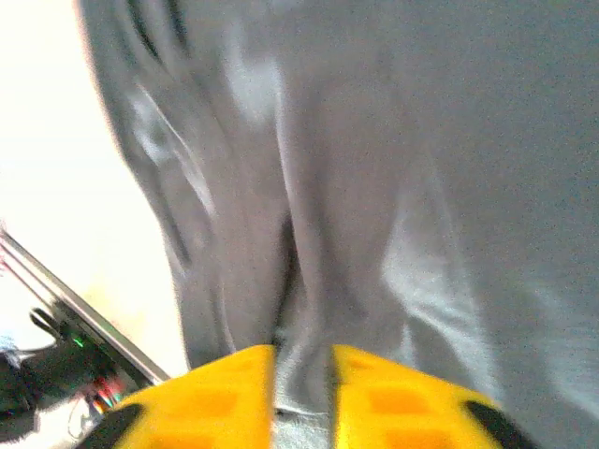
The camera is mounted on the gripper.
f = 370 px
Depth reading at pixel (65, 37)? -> 315 millimeters.
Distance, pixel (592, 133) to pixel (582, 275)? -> It's about 48 millimeters.
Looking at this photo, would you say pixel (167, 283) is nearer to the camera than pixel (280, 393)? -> No.
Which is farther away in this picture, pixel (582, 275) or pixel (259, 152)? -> Pixel (259, 152) is farther.
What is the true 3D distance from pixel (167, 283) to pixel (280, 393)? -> approx 129 millimeters
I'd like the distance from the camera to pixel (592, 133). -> 117 millimeters or so.
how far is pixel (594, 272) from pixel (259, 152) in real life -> Best guess: 155 millimeters.
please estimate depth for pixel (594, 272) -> Looks like 124 millimeters.
